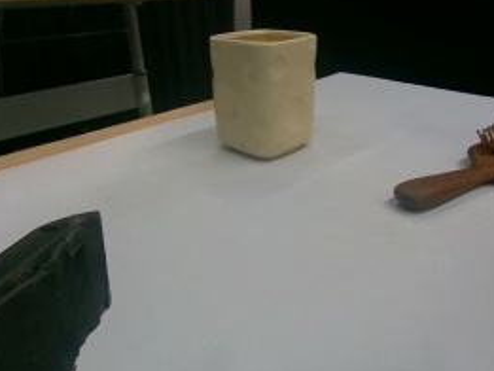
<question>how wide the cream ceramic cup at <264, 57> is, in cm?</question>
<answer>Approximately 9.6 centimetres.</answer>
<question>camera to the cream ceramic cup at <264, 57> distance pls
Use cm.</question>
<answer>Approximately 35.2 centimetres.</answer>
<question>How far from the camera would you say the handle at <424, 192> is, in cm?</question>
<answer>Approximately 31.5 centimetres.</answer>
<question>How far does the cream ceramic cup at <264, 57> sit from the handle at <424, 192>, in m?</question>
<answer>Approximately 0.175 metres.</answer>
